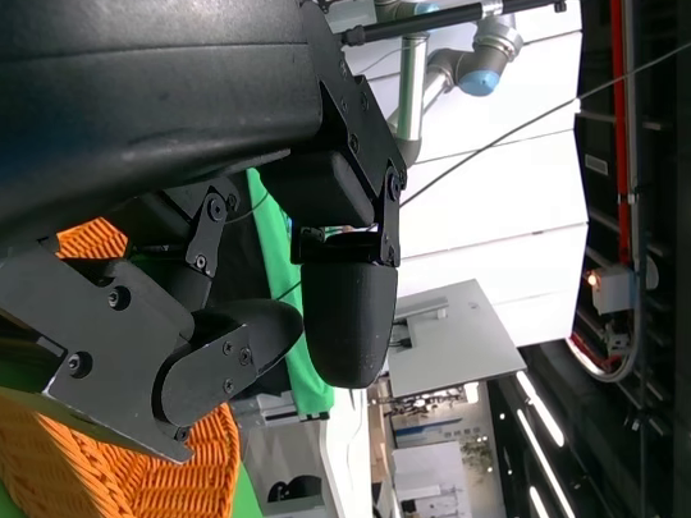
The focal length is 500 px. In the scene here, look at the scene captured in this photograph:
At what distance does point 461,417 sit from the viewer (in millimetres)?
4604

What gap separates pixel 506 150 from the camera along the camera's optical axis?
195.1 centimetres

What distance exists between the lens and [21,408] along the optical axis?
0.867 ft

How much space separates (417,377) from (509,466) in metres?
4.199

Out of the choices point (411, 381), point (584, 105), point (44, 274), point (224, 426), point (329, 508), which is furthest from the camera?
point (584, 105)

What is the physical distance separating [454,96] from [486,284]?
2.570ft

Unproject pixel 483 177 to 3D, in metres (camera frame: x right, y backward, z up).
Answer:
(0.535, -1.970, 0.319)

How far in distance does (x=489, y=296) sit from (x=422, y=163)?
0.654 metres

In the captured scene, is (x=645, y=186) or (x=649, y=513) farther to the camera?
(x=649, y=513)

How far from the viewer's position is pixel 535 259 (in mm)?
2063

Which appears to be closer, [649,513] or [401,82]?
[401,82]

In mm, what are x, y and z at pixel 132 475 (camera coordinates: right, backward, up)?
(-186, -426, -189)

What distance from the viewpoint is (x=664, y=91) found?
3266 millimetres

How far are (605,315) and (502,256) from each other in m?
2.879

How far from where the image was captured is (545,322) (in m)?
2.276

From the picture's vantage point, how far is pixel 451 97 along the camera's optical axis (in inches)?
72.92

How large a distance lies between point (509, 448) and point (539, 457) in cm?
39.5

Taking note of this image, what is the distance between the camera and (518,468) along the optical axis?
191.08 inches

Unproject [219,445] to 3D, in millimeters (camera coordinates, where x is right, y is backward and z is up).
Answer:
(-122, -477, -181)

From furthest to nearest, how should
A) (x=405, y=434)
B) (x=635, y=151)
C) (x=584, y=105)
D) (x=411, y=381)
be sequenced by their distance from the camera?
(x=405, y=434) → (x=584, y=105) → (x=635, y=151) → (x=411, y=381)

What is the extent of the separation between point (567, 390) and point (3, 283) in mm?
5656

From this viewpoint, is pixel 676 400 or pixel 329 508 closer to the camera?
pixel 329 508

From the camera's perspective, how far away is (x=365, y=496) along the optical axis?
4.753 feet
